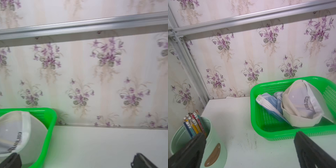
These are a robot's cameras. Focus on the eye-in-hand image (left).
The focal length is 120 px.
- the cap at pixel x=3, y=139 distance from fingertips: 17.7 inches
